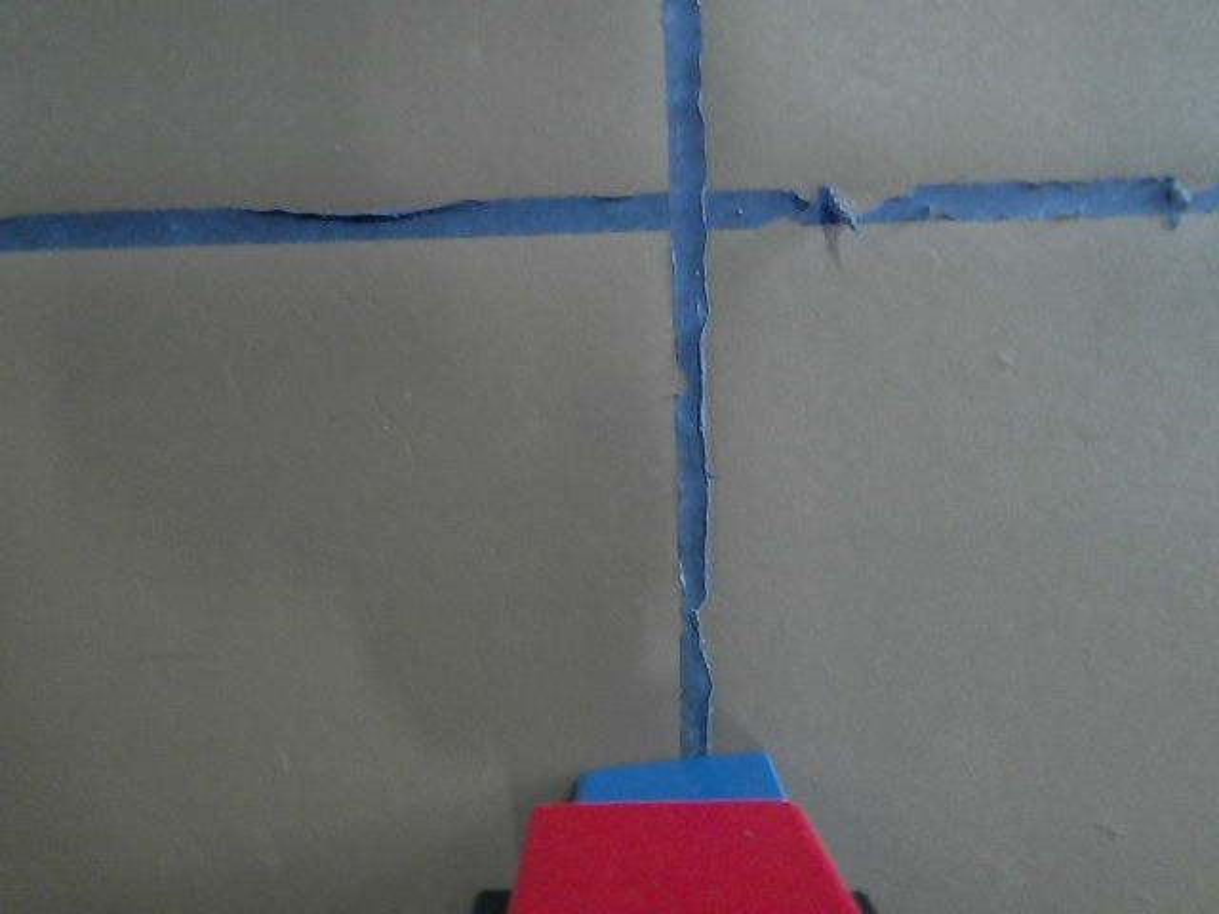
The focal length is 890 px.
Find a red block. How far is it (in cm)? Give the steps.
Position in the image: (599, 857)
Edges: (522, 857), (829, 857)
Apparent span = 829 − 522 = 307 px
True span ≈ 5.4 cm
Distance from the camera = focal length × true span / apparent span = 890 × 5.4 / 307 = 15.7 cm
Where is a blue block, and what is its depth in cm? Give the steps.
Position in the image: (747, 775)
Edges: (581, 780), (777, 775)
Apparent span = √((777 − 581)² + (780 − 775)²) = 196 px
True span ≈ 5.0 cm
Distance from the camera = focal length × true span / apparent span = 890 × 5.0 / 196 = 22.7 cm
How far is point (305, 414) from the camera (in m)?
0.233
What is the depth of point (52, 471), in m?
0.234
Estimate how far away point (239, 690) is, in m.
0.235
